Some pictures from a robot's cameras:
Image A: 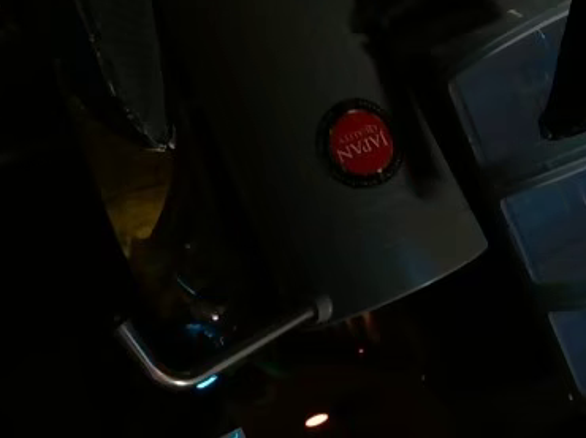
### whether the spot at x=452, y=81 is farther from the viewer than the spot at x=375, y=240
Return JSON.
{"result": true}

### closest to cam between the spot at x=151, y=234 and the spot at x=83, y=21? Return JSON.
{"result": "spot at x=83, y=21"}

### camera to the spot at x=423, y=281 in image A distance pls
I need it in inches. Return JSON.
{"result_in": 13.4}

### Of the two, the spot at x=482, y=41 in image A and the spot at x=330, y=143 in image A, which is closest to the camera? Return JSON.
{"result": "spot at x=330, y=143 in image A"}

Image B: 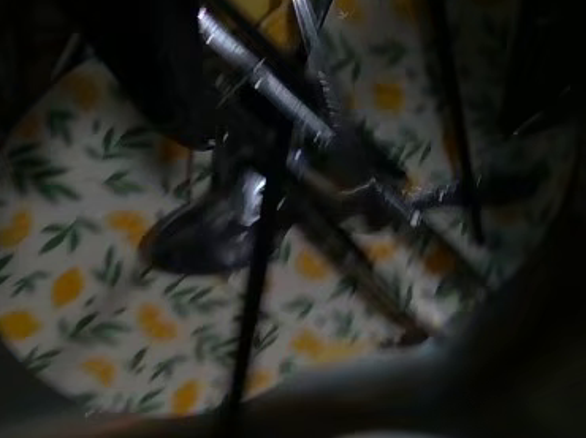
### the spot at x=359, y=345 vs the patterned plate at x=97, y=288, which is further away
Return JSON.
{"result": "spot at x=359, y=345"}

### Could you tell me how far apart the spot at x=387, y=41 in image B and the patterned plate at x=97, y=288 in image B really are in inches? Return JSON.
{"result_in": 6.5}

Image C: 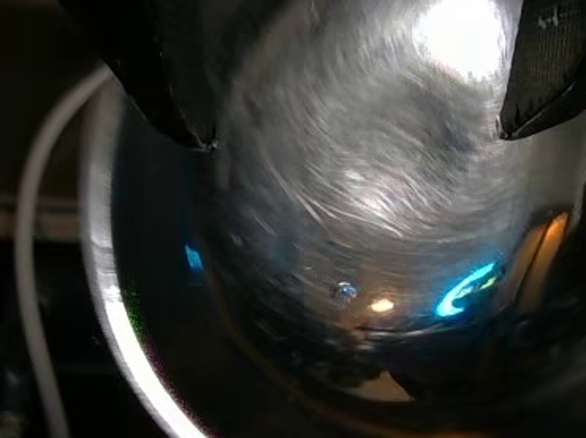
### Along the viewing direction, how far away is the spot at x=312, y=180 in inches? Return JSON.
{"result_in": 6.5}

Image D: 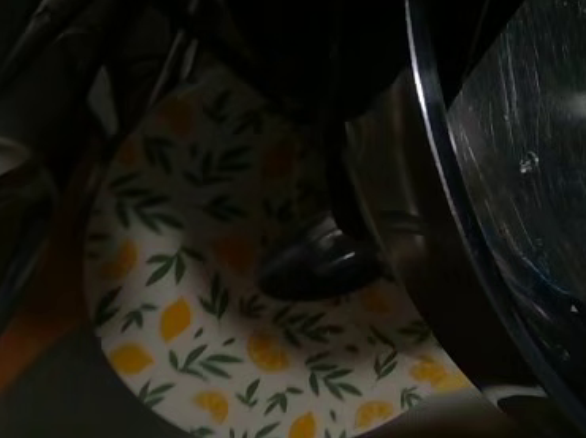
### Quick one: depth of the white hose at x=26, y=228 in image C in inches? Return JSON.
{"result_in": 16.6}

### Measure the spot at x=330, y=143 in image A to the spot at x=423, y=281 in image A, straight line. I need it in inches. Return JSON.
{"result_in": 3.5}

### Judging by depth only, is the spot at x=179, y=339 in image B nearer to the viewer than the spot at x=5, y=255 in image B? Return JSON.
{"result": false}

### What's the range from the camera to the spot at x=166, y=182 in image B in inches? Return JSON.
{"result_in": 10.7}

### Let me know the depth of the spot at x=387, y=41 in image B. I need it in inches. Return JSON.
{"result_in": 10.5}

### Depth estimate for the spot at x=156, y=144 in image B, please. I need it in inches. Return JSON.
{"result_in": 10.4}

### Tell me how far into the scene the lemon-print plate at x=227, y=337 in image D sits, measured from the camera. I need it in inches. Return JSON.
{"result_in": 10.8}

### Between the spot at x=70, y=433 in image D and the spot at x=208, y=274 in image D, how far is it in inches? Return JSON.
{"result_in": 4.8}

